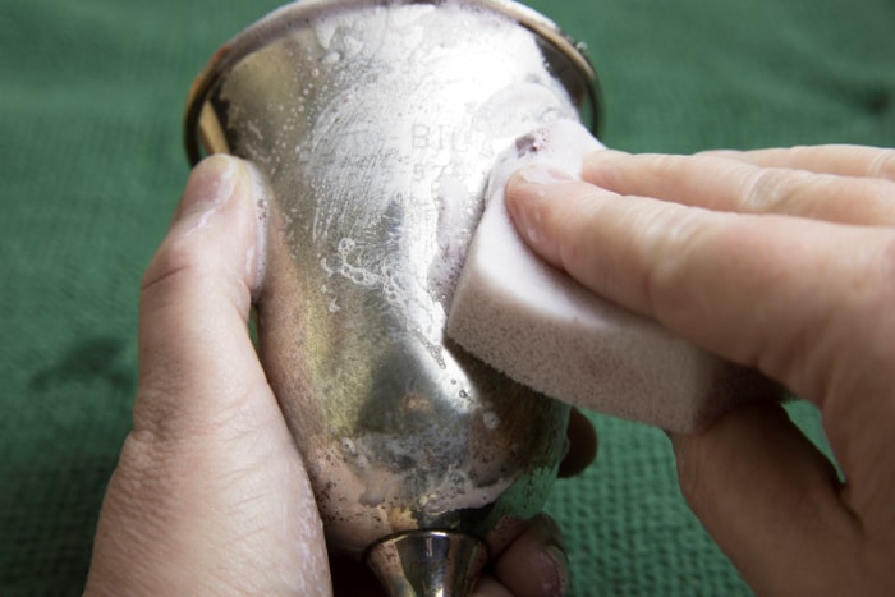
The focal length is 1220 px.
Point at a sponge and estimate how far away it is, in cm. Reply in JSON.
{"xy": [577, 320], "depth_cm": 23.4}
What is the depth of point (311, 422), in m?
0.257
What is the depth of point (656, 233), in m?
0.222
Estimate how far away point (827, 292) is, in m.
0.201
